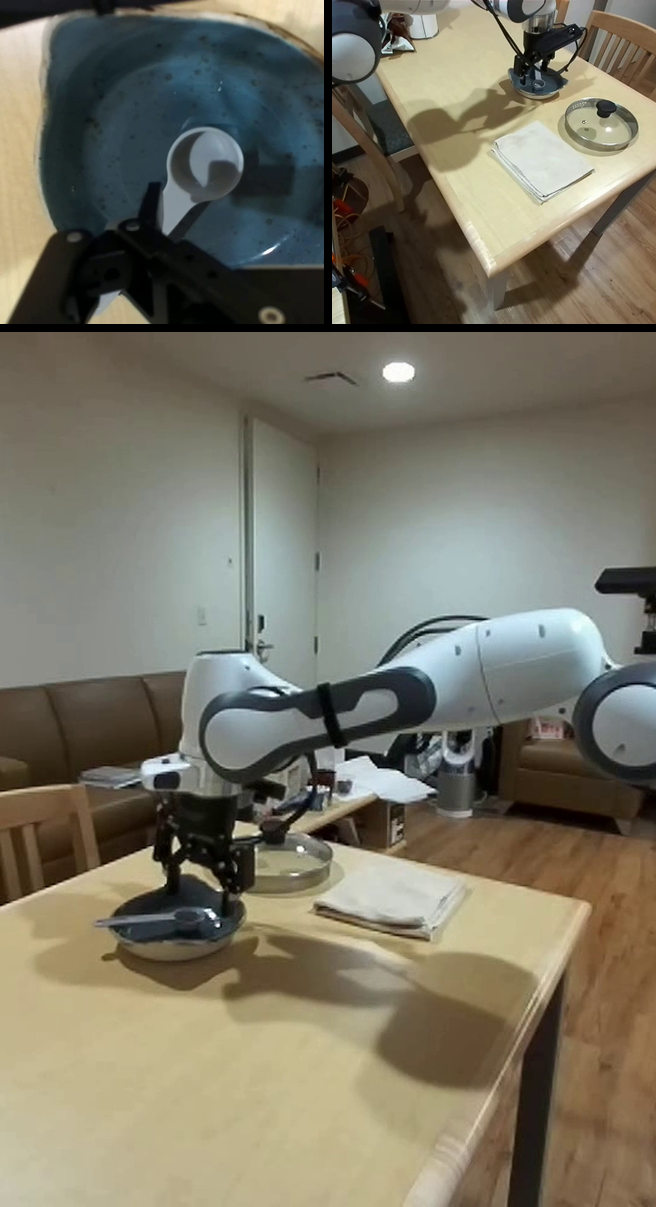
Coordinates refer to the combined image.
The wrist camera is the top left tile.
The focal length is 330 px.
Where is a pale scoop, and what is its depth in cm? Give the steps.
Position in the image: (206, 164)
Edges: (170, 147), (209, 201)
Apparent size = √((209 - 170)² + (201 - 147)²) = 67 px
True size ≈ 3.9 cm
Distance = focal length · true size / apparent size = 330 · 3.9 / 67 = 19.2 cm
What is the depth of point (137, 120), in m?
0.198
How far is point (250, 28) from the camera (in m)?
0.147
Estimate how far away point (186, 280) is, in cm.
8.3
